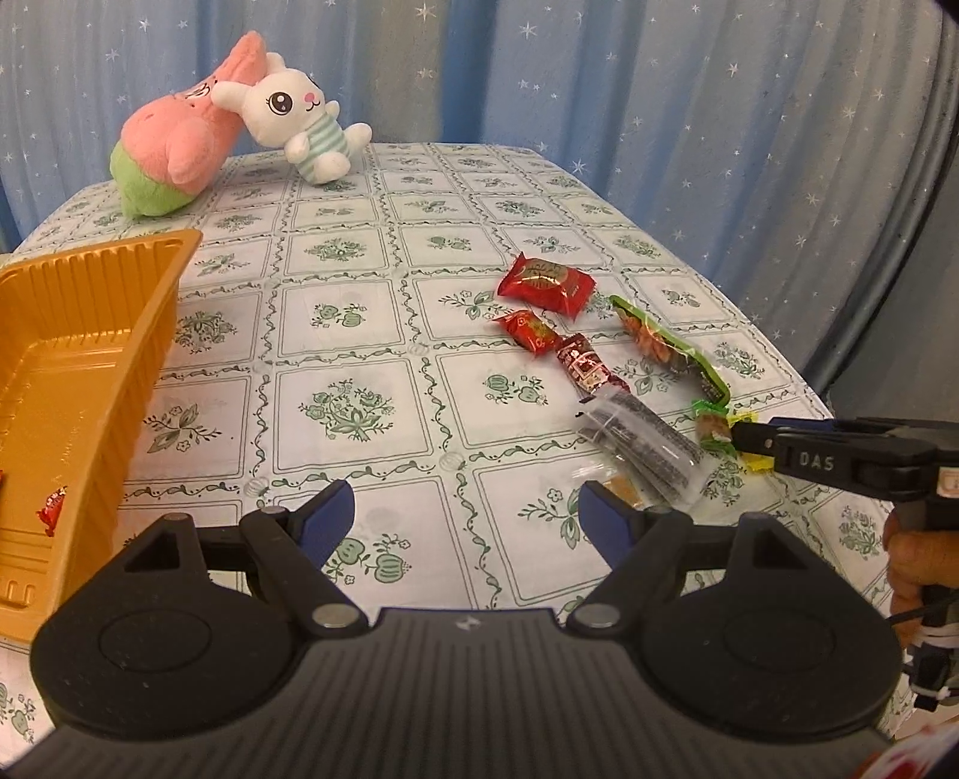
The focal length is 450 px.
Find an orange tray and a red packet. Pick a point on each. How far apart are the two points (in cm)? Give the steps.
Orange tray: at (88, 320), depth ≈ 25.0 cm
Red packet: at (547, 285), depth ≈ 32.2 cm
Difference across the image ≈ 35.1 cm
Depth difference = 32.2 - 25.0 = 7.2 cm
Total distance = √(difference across the image² + depth difference²) = √(35.1² + 7.2²) = 35.8 cm
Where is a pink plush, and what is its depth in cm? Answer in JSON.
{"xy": [174, 144], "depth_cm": 32.7}
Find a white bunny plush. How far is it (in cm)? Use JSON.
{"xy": [285, 109], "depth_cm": 39.1}
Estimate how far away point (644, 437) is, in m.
0.23
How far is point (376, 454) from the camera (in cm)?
22.5
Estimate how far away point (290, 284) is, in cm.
32.0
